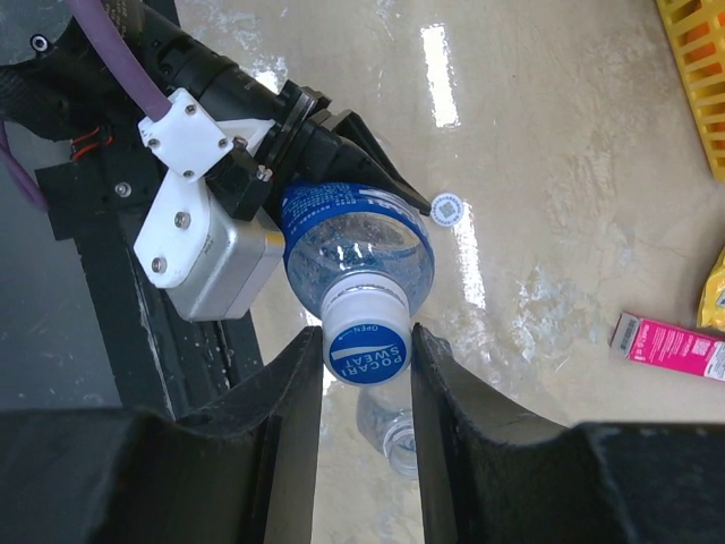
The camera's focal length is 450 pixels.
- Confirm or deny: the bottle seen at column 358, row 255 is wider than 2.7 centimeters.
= Yep
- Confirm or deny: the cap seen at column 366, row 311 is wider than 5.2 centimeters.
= Nope
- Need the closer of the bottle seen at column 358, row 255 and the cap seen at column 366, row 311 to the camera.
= cap
